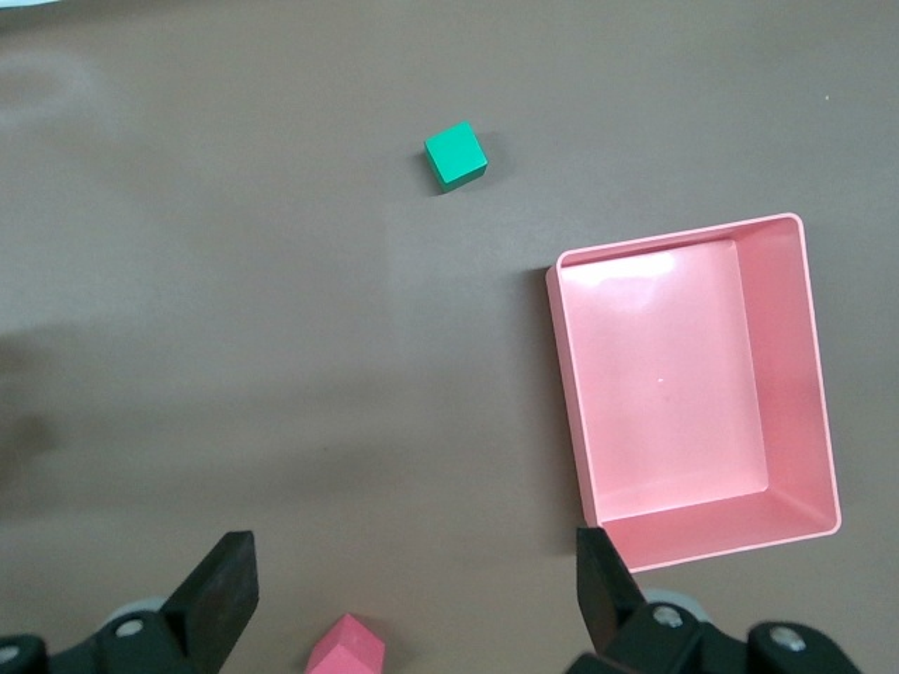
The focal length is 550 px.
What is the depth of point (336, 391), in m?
0.62
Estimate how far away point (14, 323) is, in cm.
60.1
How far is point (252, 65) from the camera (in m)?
0.59
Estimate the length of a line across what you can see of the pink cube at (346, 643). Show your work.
Real size ≈ 7.4 cm
Edge pixels: (318, 643), (382, 643)
Size in pixels = 382 - 318 = 64 px
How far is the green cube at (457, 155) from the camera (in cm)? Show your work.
Real size ≈ 5.3 cm
Edge pixels: (433, 168), (480, 144)
Size in pixels = √((480 - 433)² + (168 - 144)²) = 53 px
Depth = focal length · real size / size in pixels = 550 · 5.3 / 53 = 55.0 cm
